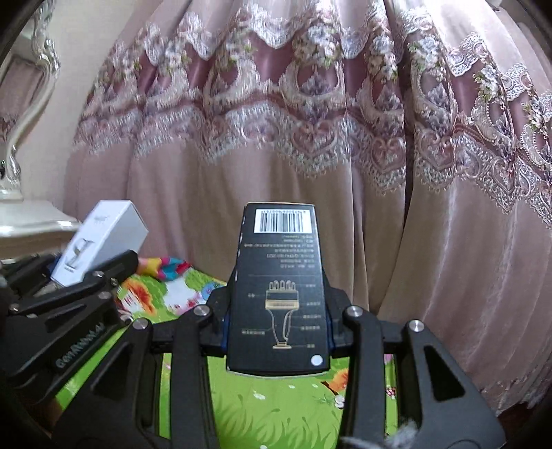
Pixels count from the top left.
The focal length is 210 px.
Q1. The spot at pixel (353, 301) from the spot at pixel (167, 131), distance? (in millimetres) Leave out the unit.
A1. 800

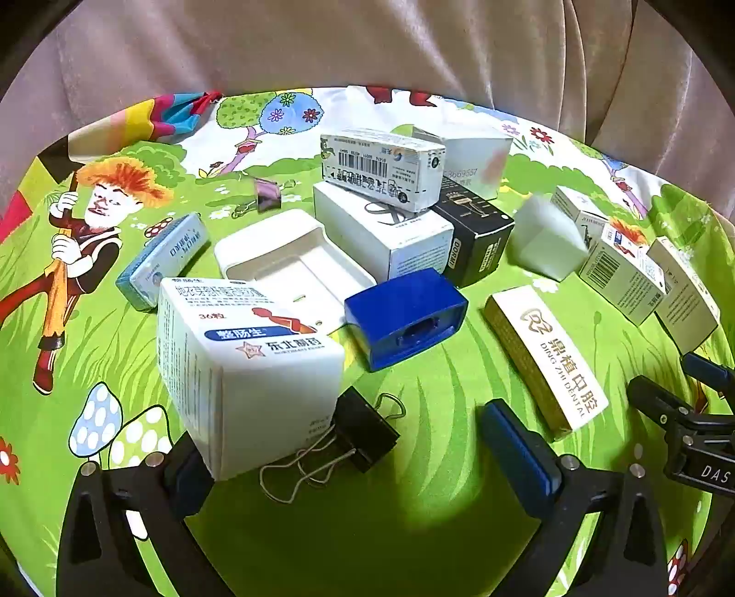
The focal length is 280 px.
Q2. The spot at pixel (272, 492) from the spot at pixel (440, 363), distance? (in millimetres) Leave out the unit.
A2. 93

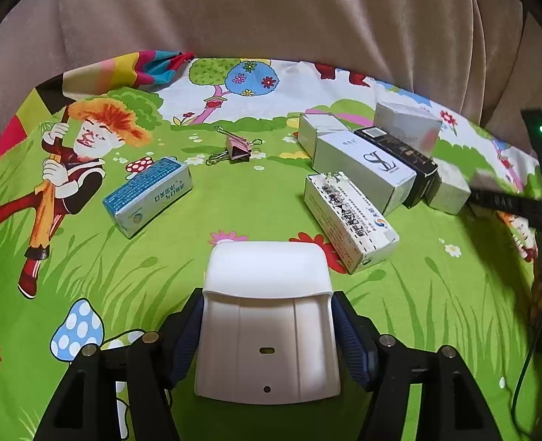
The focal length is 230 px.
Q3. The spot at pixel (322, 278) from the spot at pixel (329, 295), distance? (in millimetres) Leave out the unit.
A3. 9

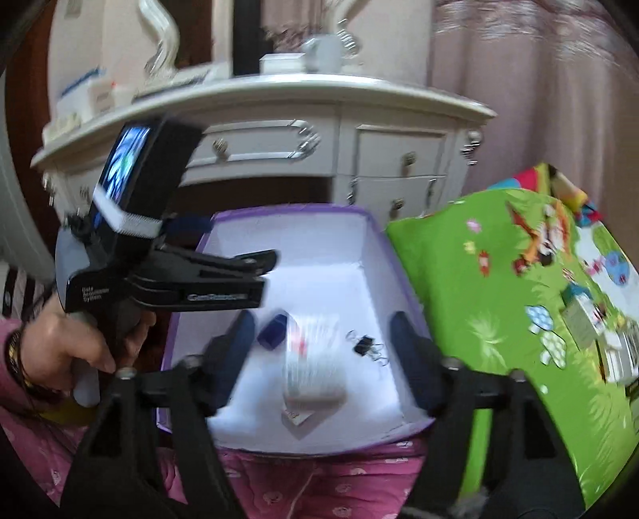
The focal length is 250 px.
Q4. The spot at pixel (393, 363) from the spot at pixel (273, 129), distance? (in millimetres) Leave out the unit.
A4. 426

